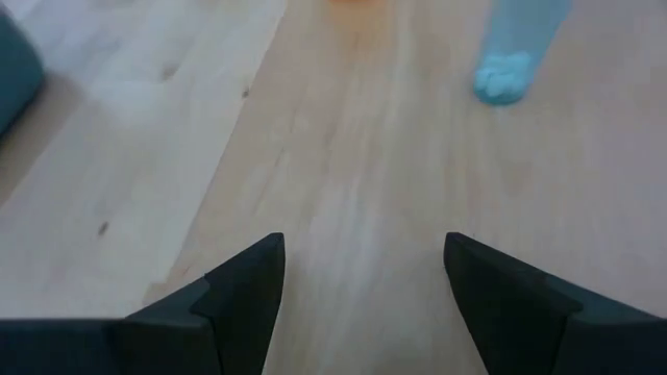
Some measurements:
The arm brings its fingertips to the toppled teal bottle seen at 524,21 by translating the gripper 5.3 cm right, 7.1 cm up and 2.8 cm forward.
